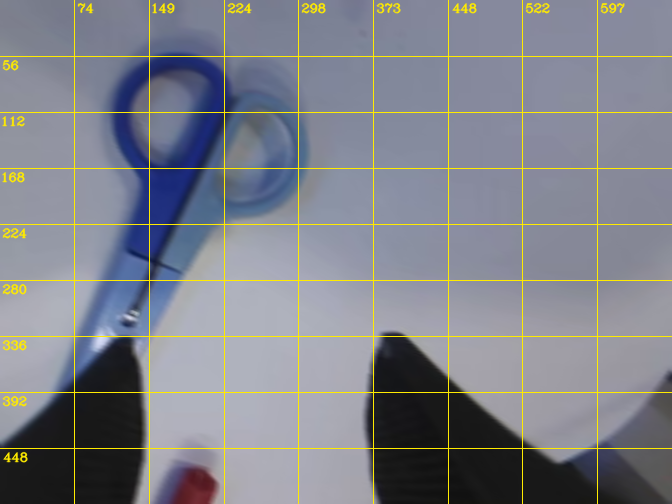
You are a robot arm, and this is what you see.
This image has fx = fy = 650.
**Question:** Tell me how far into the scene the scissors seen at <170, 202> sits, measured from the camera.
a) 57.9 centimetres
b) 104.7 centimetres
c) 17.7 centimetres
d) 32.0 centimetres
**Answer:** c)

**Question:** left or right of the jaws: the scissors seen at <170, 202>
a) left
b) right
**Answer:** a)

